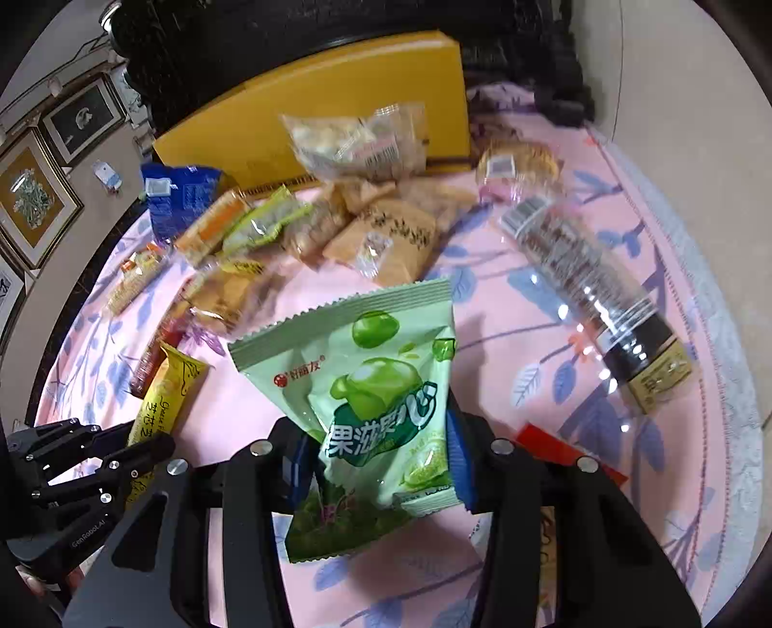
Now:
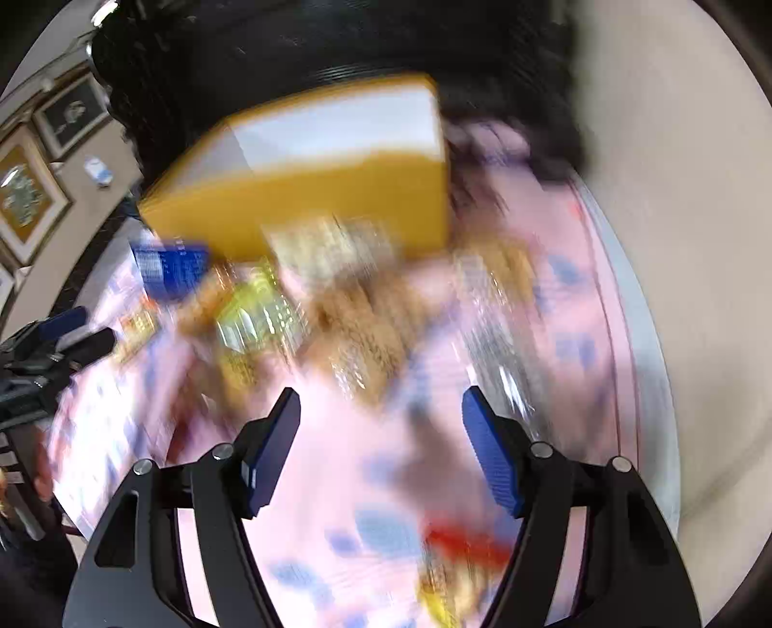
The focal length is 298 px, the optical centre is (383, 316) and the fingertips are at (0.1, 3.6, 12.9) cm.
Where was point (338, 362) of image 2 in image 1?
[364, 250]
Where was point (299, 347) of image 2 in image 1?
[319, 239]
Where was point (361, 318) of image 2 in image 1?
[389, 206]
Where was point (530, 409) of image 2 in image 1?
[590, 267]
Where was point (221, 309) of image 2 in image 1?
[230, 223]
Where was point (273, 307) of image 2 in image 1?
[289, 210]
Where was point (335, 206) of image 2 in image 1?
[355, 106]
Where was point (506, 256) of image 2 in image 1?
[535, 154]
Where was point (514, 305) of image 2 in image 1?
[550, 191]
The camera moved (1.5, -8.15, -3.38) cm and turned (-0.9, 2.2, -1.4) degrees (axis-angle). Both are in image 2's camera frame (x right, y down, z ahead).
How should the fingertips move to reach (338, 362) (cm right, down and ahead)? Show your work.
Match in image 1: (364, 250)
Lens distortion: small
With the camera's turn undone = (364, 250) rotated by (0.9, -2.2, 1.4) degrees = (354, 244)
Disparity in y = 244 - 362 = -118 px
Pixels from centre = 244 - 316 = -72 px
Depth = (focal length * move down - pixels from centre * move ahead) / disparity = (298 * (-8.15) - (-72) * (-3.38)) / (-118) = (-2428.7 - 243.36) / (-118) = -2672.06 / (-118) = 22.6 cm
Right of the camera = (x - centre x) * depth / focal length = (338 - 383) * 22.6 / 298 = -3.4 cm
Down from the camera = (y - centre y) * depth / focal length = (362 - 316) * 22.6 / 298 = 3.5 cm
Offset = (right, down, depth) - fingertips = (-3.4, 3.5, 22.6) - (0.1, 3.6, 12.9) = (-3.5, -0.1, 9.7) cm
Between the fingers? no
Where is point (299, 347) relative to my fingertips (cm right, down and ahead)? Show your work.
Match in image 1: (319, 239)
Lens distortion: small
With the camera's turn undone = (319, 239) rotated by (0.9, -2.2, 1.4) degrees = (309, 232)
Disparity in y = 232 - 347 = -115 px
Pixels from centre = 232 - 316 = -84 px
Depth = (focal length * move down - pixels from centre * move ahead) / disparity = (298 * (-8.15) - (-84) * (-3.38)) / (-115) = (-2428.7 - 283.92) / (-115) = -2712.62 / (-115) = 23.6 cm
Right of the camera: about -6.8 cm
Down from the camera: about 2.5 cm
Offset = (right, down, depth) - fingertips = (-6.8, 2.5, 23.6) - (0.1, 3.6, 12.9) = (-6.9, -1.1, 10.7) cm
Between the fingers? no
